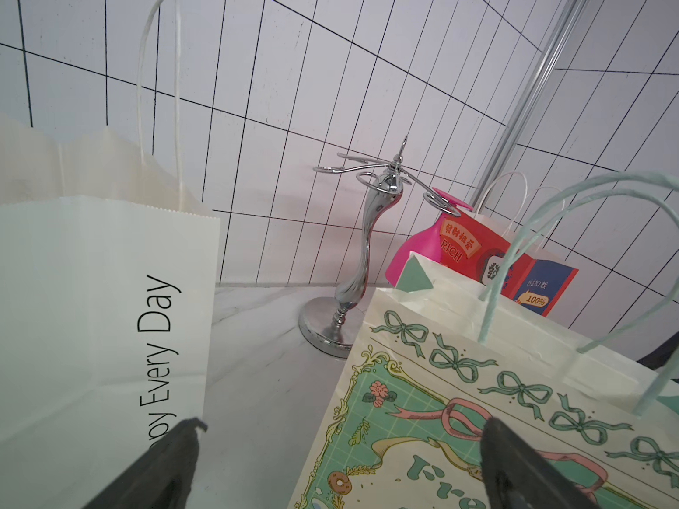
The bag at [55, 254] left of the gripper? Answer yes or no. Yes
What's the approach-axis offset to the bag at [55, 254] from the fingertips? 2.4 in
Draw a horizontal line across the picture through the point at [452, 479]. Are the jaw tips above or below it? Above
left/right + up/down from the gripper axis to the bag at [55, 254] Left by 4.9 in; up by 1.2 in
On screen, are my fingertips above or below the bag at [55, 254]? Below
